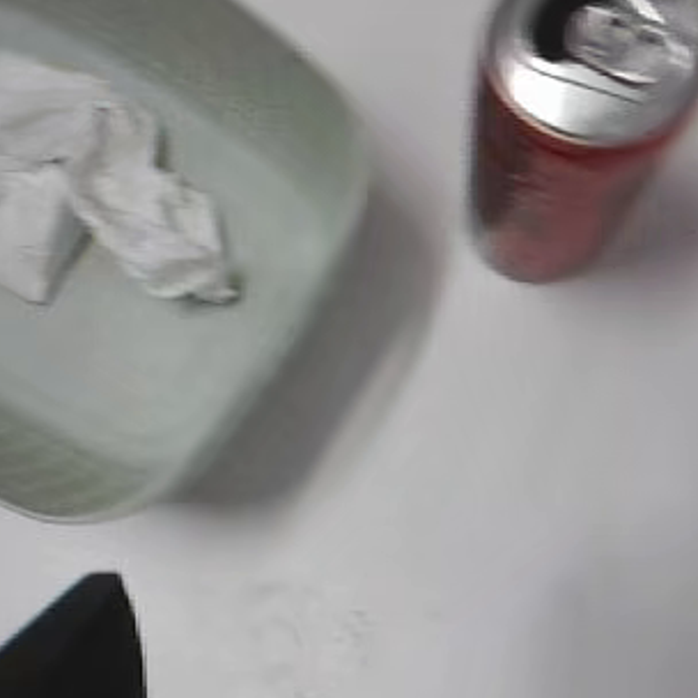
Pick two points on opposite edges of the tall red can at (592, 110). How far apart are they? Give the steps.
Actual size ≈ 4.8 cm
Edge pixels: (480, 64), (671, 143)
Size in pixels = √((671 − 480)² + (143 − 64)²) = 207 px
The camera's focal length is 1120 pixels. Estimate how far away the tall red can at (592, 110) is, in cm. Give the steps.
Depth = focal length × actual size ÷ size in pixels = 1120 × 4.8 ÷ 207 = 26.0 cm
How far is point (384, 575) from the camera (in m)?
0.384
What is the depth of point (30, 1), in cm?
39.8
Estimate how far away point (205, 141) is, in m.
0.397
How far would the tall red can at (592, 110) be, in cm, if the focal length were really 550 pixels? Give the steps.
Depth = focal length × actual size ÷ size in pixels = 550 × 4.8 ÷ 207 = 12.8 cm
